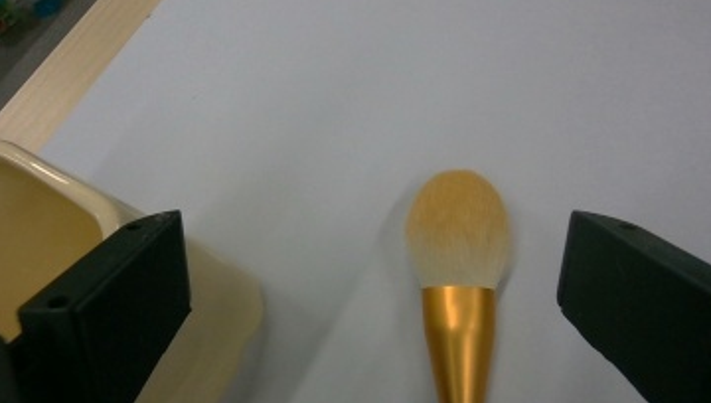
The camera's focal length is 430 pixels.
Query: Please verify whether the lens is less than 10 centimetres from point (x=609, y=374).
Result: No
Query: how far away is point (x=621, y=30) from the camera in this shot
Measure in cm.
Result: Somewhere near 22.9 centimetres.
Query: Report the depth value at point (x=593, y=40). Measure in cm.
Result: The camera is 23.0 centimetres from point (x=593, y=40).
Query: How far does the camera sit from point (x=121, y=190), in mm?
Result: The camera is 253 millimetres from point (x=121, y=190).
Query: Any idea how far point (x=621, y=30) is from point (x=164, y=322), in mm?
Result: Close to 256 millimetres.
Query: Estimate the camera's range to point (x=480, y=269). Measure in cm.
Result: Maybe 17.0 centimetres.
